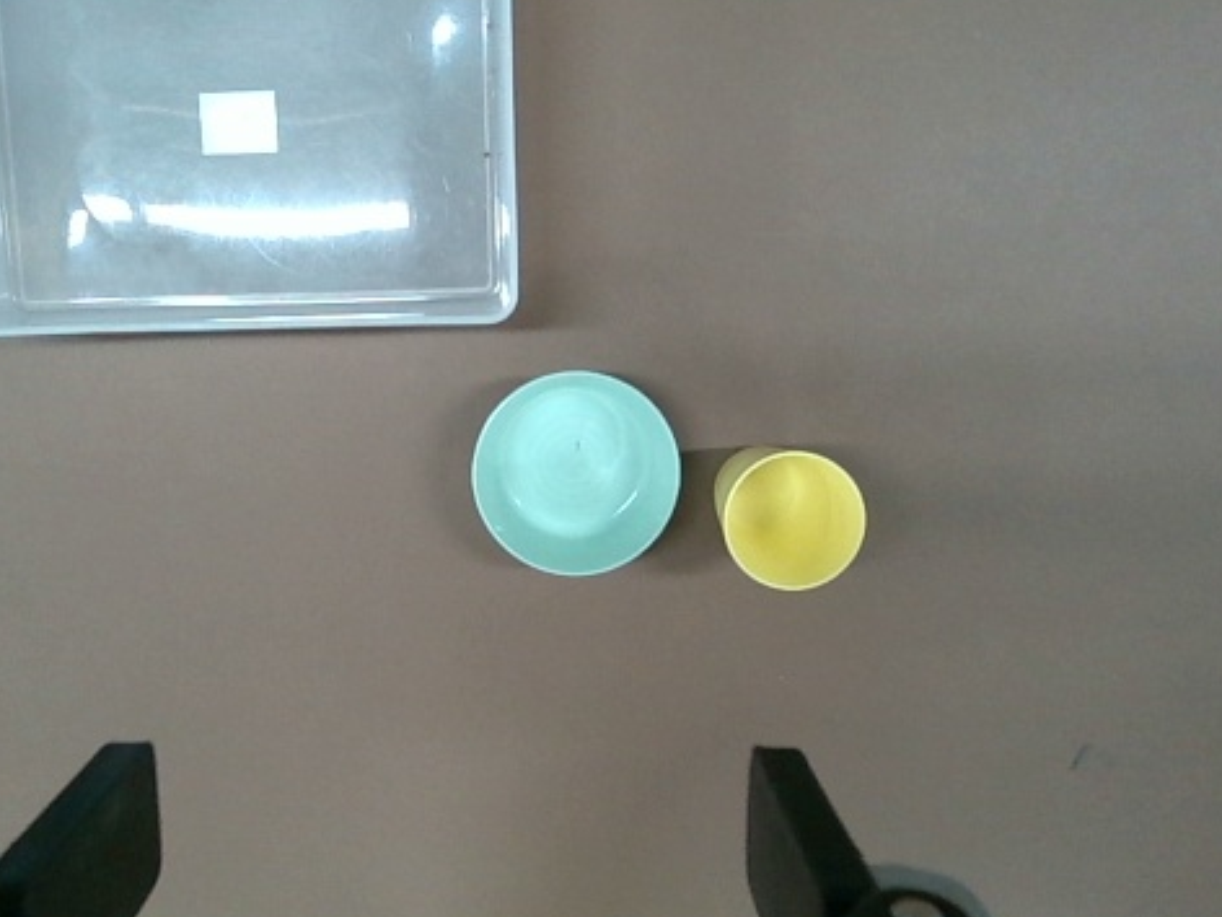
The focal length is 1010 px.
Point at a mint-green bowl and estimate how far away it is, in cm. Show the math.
Pixel: (573, 457)
Opposite edges: (504, 401), (649, 546)
Size in the image = sqrt((649 - 504)^2 + (546 - 401)^2) = 205 px
Physical size: about 12.3 cm
Depth = focal length * physical size / size in the image = 1010 * 12.3 / 205 = 60.6 cm
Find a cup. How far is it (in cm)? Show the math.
Pixel: (785, 506)
Opposite edges: (790, 452), (790, 589)
Size in the image = 589 - 452 = 137 px
Physical size: about 7.6 cm
Depth = focal length * physical size / size in the image = 1010 * 7.6 / 137 = 56.0 cm
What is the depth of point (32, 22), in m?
0.586
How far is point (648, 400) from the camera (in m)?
0.615
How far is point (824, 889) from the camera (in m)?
0.114
